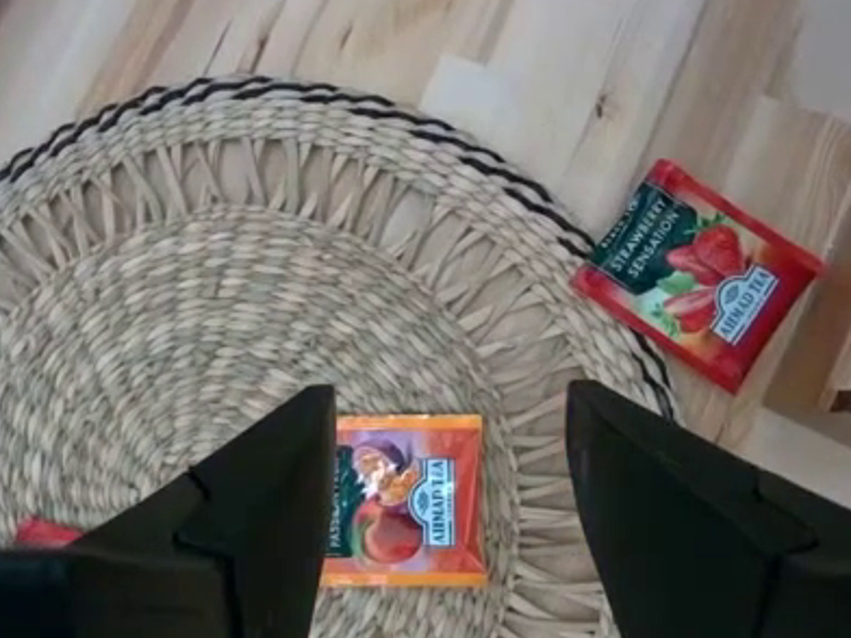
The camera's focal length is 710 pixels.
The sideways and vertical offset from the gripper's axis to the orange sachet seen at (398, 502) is 0.8 centimeters to the left and 11.3 centimeters down.
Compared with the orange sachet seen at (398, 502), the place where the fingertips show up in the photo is higher.
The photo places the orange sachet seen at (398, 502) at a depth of 27.2 centimeters.
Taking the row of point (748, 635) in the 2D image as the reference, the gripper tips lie above it.
